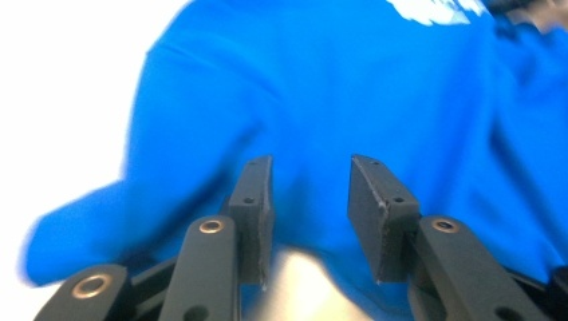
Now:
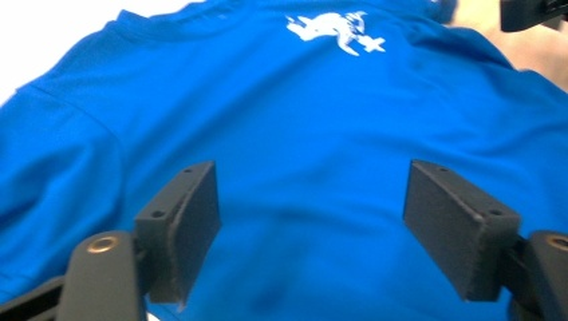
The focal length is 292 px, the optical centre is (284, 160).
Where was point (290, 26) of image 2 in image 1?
out of view
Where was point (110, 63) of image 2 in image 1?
out of view
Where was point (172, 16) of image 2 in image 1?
out of view
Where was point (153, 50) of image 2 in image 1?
out of view
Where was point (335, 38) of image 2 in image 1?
out of view
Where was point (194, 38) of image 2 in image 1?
out of view
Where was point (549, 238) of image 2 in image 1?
on the gripper
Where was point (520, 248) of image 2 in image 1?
on the gripper
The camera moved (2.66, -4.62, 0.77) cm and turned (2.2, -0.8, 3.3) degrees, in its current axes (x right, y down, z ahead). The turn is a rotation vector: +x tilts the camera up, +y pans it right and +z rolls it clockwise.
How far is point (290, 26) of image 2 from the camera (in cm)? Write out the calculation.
Same point in image 1: out of view, so can't triangulate
Depth ≈ 27.2 cm
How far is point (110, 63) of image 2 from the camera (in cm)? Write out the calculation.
Same point in image 1: out of view, so can't triangulate
Depth ≈ 21.4 cm
